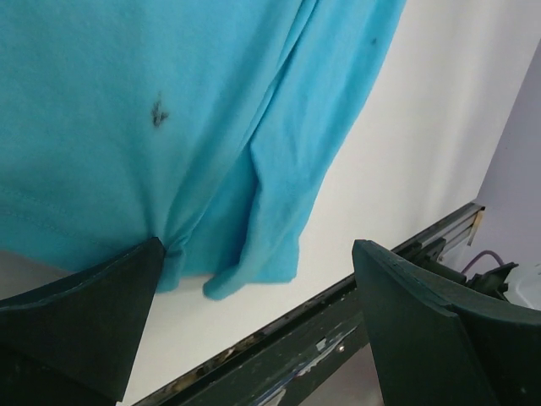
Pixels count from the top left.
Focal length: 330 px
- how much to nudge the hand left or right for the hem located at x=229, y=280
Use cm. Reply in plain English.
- Probably 1.8 cm left.
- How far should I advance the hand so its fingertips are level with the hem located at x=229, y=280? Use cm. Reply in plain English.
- 0.8 cm from the fingertips.
